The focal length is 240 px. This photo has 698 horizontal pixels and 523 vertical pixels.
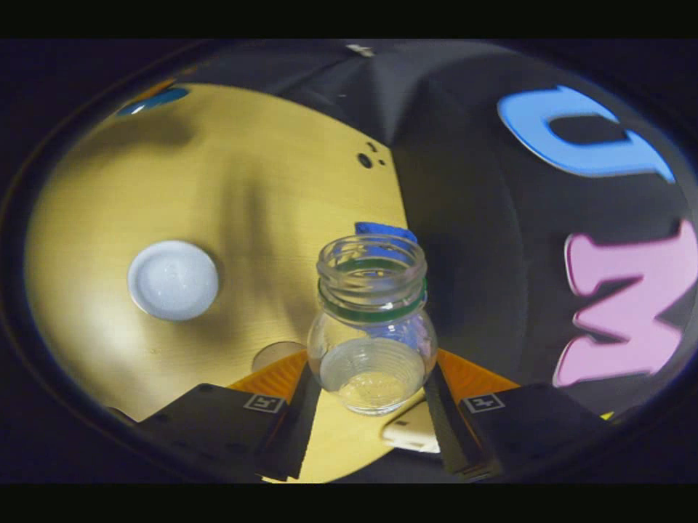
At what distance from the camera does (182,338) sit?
0.631 ft

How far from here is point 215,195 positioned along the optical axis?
25.1cm

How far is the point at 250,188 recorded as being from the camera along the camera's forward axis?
11.13 inches

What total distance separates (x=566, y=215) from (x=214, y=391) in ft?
1.474

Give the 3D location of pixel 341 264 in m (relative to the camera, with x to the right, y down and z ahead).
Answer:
(-0.003, 0.001, 0.089)

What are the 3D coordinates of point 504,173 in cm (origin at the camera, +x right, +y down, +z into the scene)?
(26.9, -18.1, 31.5)

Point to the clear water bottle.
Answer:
[373,319]

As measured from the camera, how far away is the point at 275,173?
31.2 centimetres

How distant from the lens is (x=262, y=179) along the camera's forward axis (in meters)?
0.296

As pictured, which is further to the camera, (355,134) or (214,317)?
(355,134)

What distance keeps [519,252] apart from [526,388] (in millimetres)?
335

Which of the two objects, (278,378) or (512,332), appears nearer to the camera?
(278,378)

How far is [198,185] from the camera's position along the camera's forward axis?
23.9 centimetres

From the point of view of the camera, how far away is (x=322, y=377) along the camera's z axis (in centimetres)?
10.1

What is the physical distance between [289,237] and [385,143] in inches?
15.71

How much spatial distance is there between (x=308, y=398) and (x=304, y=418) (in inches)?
0.54

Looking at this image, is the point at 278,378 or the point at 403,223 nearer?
the point at 278,378

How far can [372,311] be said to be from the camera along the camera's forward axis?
0.081 metres
